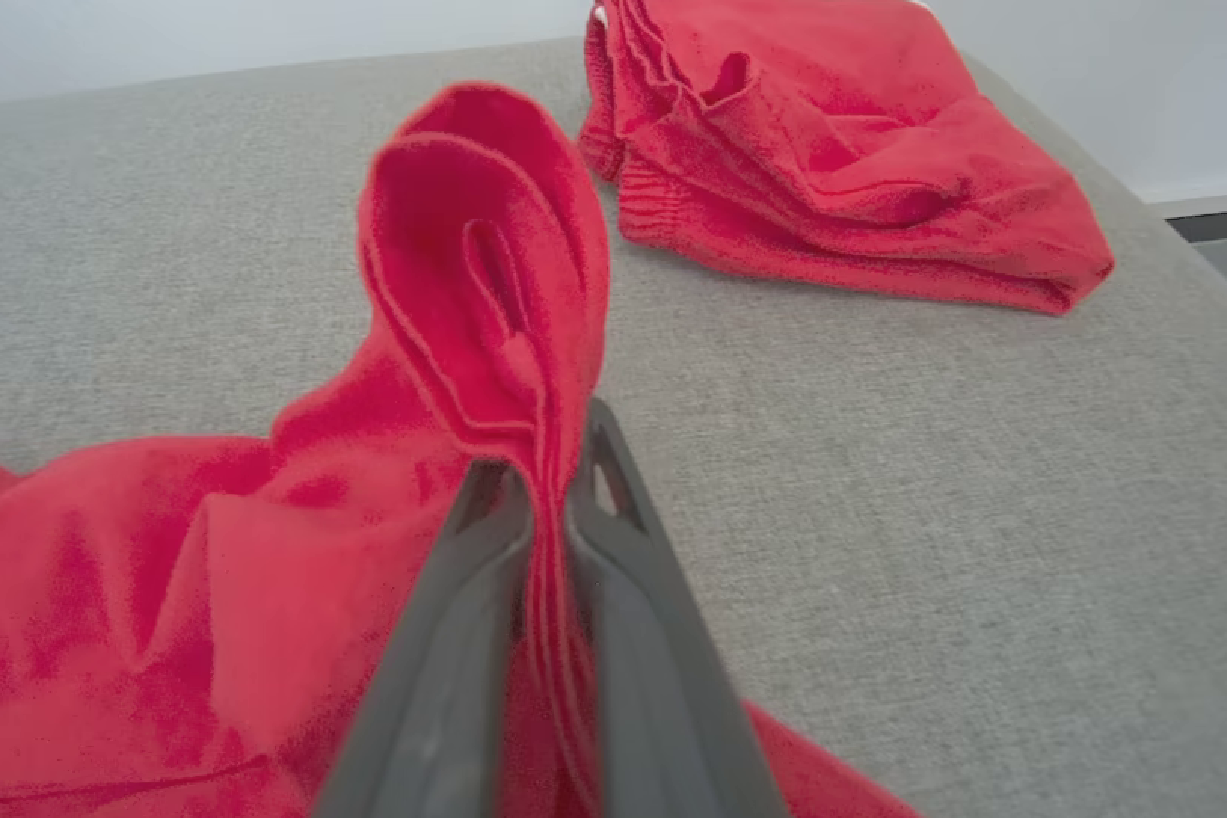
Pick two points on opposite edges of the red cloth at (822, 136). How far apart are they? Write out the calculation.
Real span ≈ 14.9 cm
Opposite edges: (592, 98), (1072, 178)
Span in the image = √((1072 - 592)² + (178 - 98)²) = 487 px
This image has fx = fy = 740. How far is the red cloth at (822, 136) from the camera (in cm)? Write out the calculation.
Depth = focal length × real span / span in the image = 740 × 14.9 / 487 = 22.6 cm
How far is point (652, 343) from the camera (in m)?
0.214
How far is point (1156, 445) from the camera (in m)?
0.196
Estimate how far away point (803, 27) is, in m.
0.272
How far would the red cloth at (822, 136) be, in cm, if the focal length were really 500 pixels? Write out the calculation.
Depth = focal length × real span / span in the image = 500 × 14.9 / 487 = 15.3 cm
